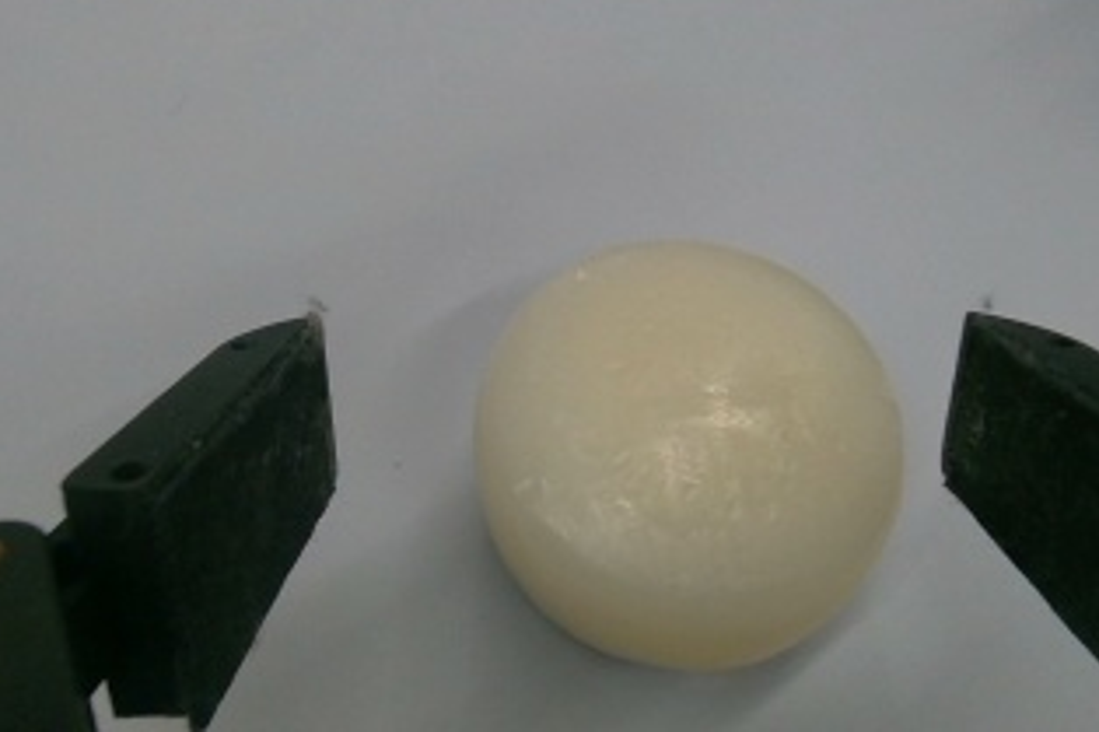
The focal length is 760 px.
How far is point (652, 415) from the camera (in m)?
0.109
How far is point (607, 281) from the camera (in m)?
0.123
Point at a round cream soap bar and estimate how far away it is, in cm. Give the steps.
Pixel: (691, 418)
Edges: (477, 455), (901, 455)
Apparent span = 901 - 477 = 424 px
Real span: about 6.2 cm
Distance from the camera = focal length * real span / apparent span = 760 * 6.2 / 424 = 11.1 cm
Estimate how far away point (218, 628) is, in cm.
7.1
